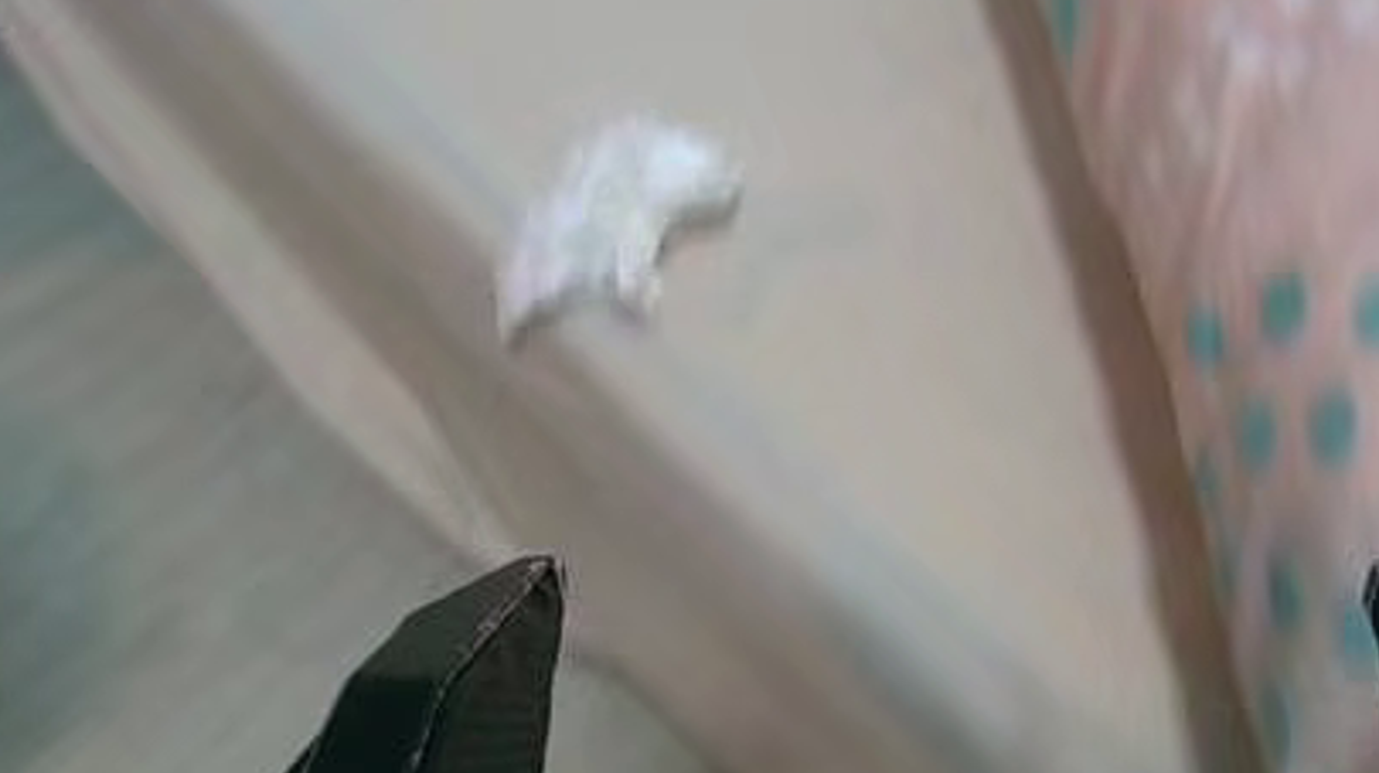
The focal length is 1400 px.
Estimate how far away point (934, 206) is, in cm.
42.4
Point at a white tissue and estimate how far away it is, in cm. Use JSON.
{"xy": [638, 182], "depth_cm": 40.7}
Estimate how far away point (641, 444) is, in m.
0.40
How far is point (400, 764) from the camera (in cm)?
7.9
